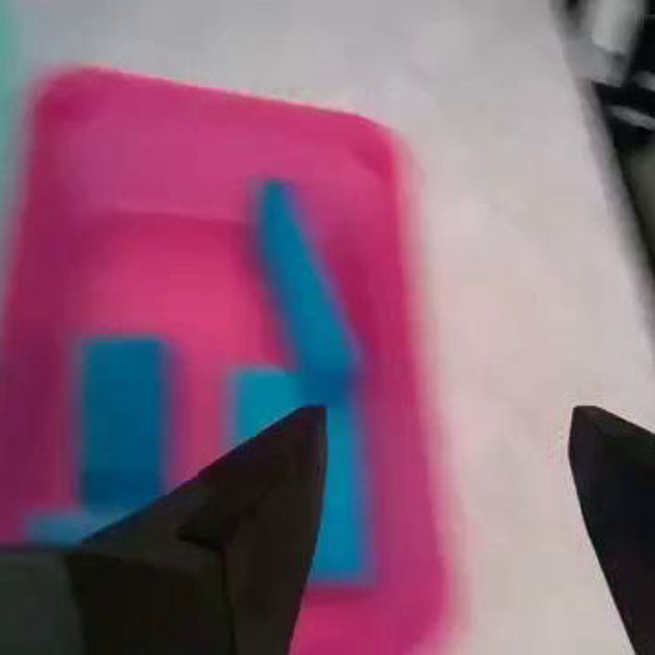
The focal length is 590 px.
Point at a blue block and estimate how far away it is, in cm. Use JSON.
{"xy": [319, 330], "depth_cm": 21.6}
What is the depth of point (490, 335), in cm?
28.2
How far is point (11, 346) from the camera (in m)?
0.173
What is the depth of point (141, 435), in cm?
19.3
